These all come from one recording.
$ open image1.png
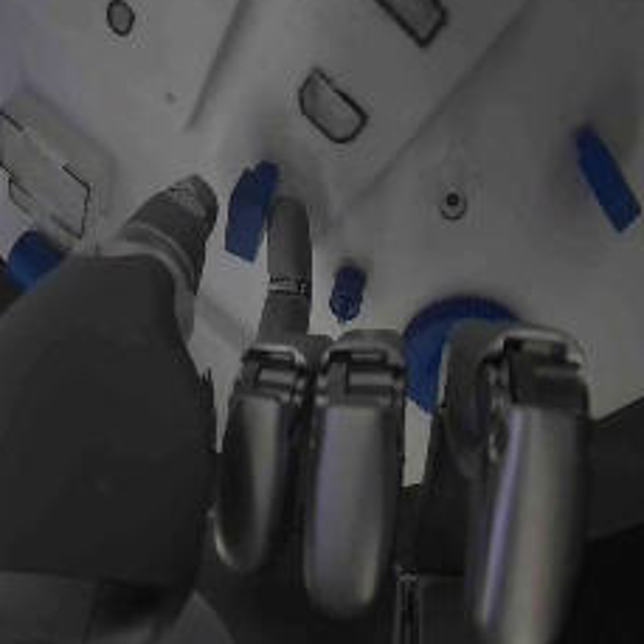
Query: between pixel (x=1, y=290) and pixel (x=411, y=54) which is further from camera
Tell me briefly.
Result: Pixel (x=1, y=290).
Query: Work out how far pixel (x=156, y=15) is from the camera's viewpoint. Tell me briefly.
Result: 108 millimeters.
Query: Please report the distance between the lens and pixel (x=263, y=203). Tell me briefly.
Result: The depth is 125 millimeters.
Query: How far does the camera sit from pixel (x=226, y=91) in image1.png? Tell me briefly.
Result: That's 131 millimeters.
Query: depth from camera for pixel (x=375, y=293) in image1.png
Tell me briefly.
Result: That's 172 millimeters.
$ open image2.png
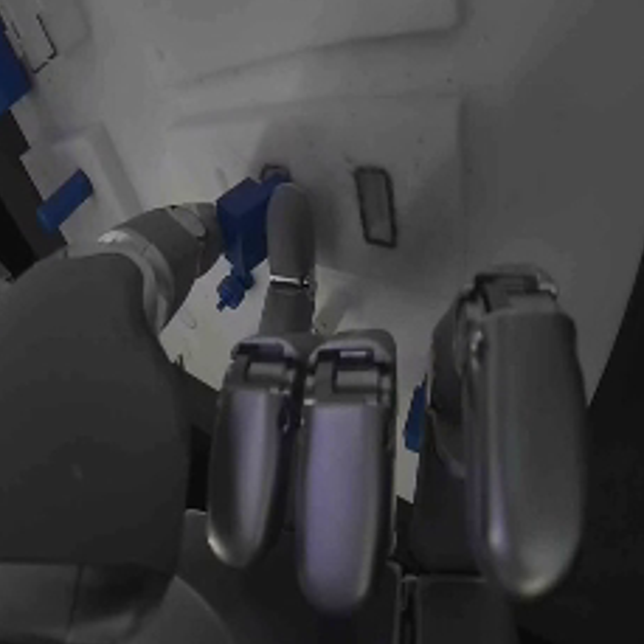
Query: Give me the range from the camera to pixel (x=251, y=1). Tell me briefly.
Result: It's about 91 millimeters away.
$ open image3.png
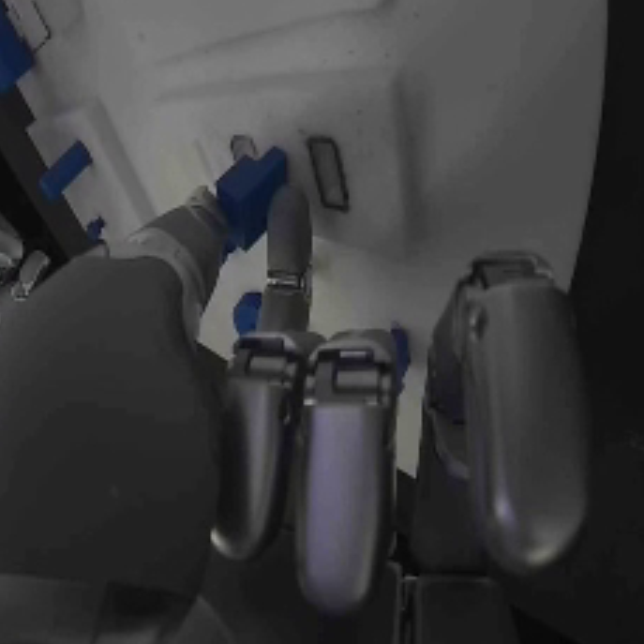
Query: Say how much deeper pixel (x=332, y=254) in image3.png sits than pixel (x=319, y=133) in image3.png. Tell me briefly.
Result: About 47 millimeters further away.
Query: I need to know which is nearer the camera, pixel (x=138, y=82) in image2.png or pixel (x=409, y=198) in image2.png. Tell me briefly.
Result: Pixel (x=409, y=198) in image2.png is closest.
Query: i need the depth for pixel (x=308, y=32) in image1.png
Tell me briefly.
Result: Close to 106 millimeters.
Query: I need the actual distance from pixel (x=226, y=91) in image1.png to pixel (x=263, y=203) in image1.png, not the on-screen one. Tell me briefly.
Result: It comes to 41 millimeters.
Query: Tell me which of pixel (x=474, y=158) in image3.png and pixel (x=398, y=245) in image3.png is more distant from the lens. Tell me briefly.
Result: I'd go with pixel (x=398, y=245) in image3.png.
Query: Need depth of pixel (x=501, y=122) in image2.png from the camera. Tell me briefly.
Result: About 90 millimeters from the camera.
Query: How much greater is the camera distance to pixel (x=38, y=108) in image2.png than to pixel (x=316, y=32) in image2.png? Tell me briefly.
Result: My estimate is 104 millimeters.
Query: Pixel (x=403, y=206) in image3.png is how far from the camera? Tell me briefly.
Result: Close to 117 millimeters.
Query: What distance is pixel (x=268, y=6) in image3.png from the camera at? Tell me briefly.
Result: Around 93 millimeters.
